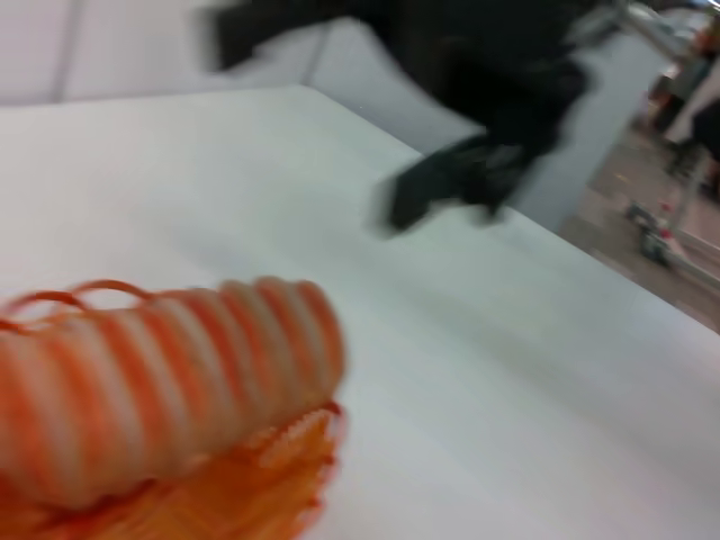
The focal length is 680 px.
please estimate depth for the surface at (x=161, y=205)
Answer in cm. Leave out the unit. 44.3
For my depth test, please say which of the surface at (x=629, y=430) and the surface at (x=388, y=172) is the farther object. surface at (x=388, y=172)
Looking at this photo, what's the depth of the surface at (x=636, y=241)? Answer in cm. Leave out the unit. 336.3
Distance of the surface at (x=417, y=332) from the lens? Answer in cm. Leave out the unit. 45.1
How far into the scene is the surface at (x=515, y=390), counting from the camera? Answer in cm. Leave out the unit. 44.3
Distance from the surface at (x=629, y=430) to the surface at (x=388, y=172)? Answer in cm. Leave out the unit. 34.3
Please report the distance between the lens and the surface at (x=363, y=86). Answer in cm. Leave out the unit. 82.3
